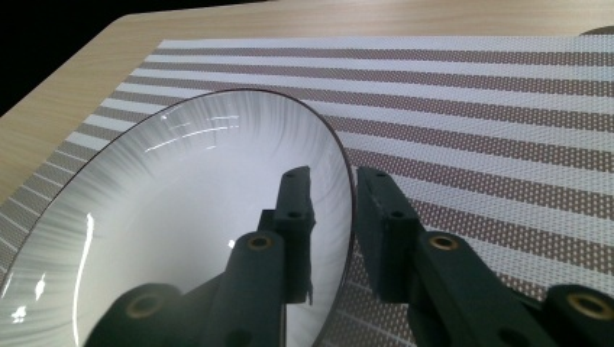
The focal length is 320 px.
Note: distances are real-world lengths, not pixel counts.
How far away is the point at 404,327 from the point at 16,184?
328 millimetres

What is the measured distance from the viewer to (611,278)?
11.0 centimetres

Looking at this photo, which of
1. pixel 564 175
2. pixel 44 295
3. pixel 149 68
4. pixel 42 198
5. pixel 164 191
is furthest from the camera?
pixel 149 68

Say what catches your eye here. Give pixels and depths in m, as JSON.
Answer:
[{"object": "brown-and-white striped placemat", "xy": [471, 109], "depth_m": 0.170}]

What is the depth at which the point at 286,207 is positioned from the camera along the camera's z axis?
82 millimetres

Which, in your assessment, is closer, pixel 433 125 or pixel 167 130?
pixel 433 125

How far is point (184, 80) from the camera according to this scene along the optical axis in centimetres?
28.4

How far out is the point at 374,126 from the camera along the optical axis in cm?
18.4

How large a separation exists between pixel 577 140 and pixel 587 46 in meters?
0.07

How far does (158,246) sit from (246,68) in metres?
0.16

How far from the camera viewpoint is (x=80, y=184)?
0.19 metres

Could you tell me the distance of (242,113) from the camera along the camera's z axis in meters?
0.19

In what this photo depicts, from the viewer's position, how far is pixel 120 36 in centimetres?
40.2

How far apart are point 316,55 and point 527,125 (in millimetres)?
151

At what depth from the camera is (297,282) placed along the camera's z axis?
76mm

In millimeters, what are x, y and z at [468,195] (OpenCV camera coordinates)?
(74, 11, 143)

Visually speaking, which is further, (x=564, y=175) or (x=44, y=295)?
(x=44, y=295)

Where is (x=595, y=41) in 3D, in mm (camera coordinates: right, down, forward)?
(159, -72, 171)
